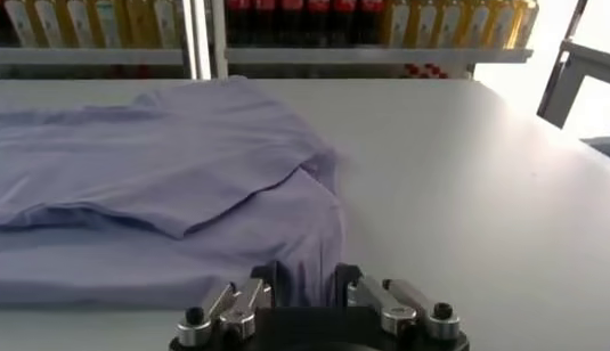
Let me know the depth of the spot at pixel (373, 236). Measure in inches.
11.0
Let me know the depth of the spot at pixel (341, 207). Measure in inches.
11.9
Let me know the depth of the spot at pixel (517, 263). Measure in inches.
10.3
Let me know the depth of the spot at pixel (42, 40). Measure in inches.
38.6
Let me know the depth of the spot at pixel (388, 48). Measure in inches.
41.9
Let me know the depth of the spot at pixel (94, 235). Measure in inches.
10.2
